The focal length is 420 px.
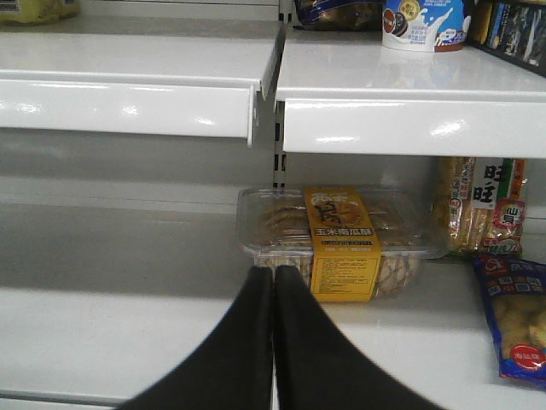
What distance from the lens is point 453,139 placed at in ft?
0.73

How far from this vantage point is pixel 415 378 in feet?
1.35

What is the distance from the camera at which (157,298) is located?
1.678 ft

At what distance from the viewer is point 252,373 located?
6.8 centimetres

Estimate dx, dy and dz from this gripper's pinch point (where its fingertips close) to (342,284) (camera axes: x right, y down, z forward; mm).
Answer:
(78, 74, 356)

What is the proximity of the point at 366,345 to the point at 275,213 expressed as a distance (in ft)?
0.60

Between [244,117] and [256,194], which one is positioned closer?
[244,117]

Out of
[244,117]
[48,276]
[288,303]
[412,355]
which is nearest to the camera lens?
[288,303]

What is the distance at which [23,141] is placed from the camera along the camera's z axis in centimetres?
65.7

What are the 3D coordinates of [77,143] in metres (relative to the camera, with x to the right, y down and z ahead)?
(-0.301, -0.074, 0.653)

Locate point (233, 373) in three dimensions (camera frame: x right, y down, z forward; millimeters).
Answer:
(-6, 29, 68)

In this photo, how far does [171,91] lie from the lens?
246 millimetres

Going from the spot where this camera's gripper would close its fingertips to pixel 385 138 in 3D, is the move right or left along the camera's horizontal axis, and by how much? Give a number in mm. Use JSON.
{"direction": "right", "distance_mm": 59}

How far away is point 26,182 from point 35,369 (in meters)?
0.37

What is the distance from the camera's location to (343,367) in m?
0.07

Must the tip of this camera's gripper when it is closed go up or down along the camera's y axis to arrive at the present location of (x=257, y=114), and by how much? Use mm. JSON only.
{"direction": "up", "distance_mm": 77}

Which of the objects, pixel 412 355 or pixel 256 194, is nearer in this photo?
pixel 412 355

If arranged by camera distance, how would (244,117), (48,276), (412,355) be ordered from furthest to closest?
(48,276)
(412,355)
(244,117)

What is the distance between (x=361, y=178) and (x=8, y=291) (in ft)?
1.62

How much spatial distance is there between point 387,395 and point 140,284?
0.52 metres

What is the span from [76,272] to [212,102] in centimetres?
40.9

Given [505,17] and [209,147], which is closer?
[505,17]

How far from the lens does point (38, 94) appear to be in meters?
0.25

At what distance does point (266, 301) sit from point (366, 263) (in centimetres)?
37.8

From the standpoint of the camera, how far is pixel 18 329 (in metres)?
0.47

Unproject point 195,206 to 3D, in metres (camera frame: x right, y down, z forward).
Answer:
(-0.126, 0.023, 0.688)

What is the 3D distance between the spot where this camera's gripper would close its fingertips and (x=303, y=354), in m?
0.05
